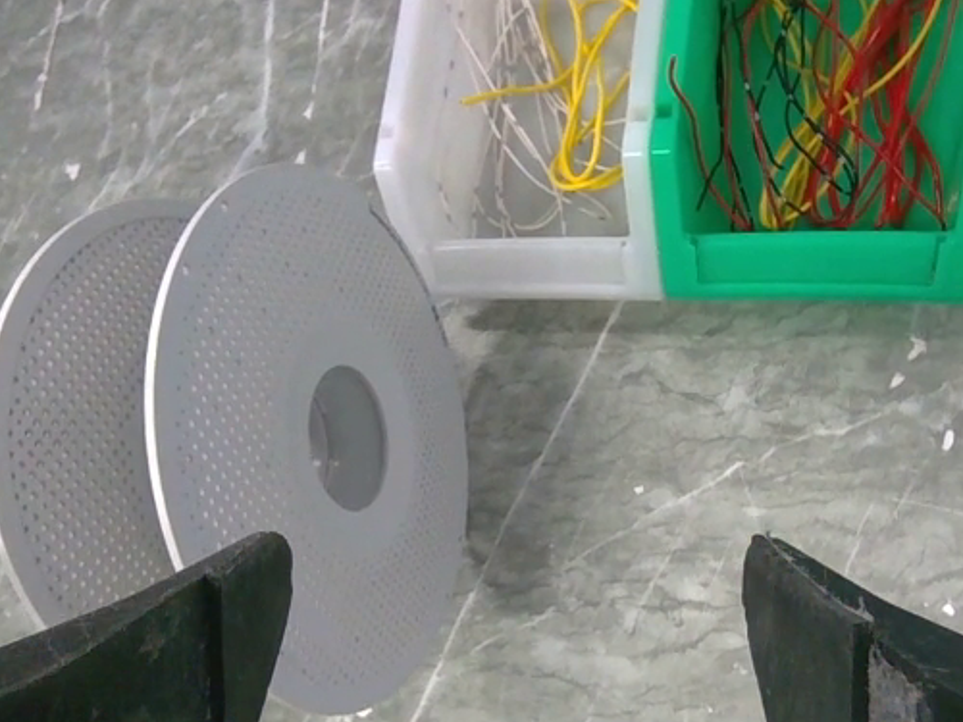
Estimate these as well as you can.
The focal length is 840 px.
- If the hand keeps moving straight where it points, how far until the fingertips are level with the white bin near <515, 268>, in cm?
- ~22.0 cm
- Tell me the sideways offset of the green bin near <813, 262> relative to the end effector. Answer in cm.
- right: 10.9 cm
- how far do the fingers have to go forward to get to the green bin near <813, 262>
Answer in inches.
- ~7.3 in
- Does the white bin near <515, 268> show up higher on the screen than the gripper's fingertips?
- yes
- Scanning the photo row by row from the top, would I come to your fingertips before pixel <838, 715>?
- yes
